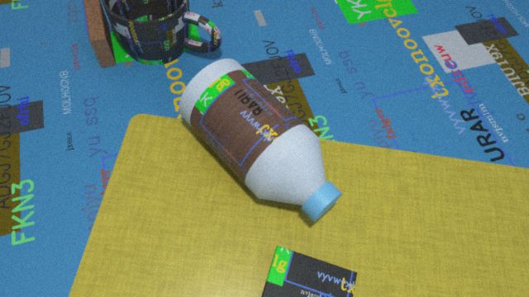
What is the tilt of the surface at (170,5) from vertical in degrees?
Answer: Roughly 8°.
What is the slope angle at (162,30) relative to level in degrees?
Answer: Roughly 88°.
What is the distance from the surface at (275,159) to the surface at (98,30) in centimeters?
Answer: Roughly 20.9 cm.
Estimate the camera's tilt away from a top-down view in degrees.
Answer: Roughly 29°.
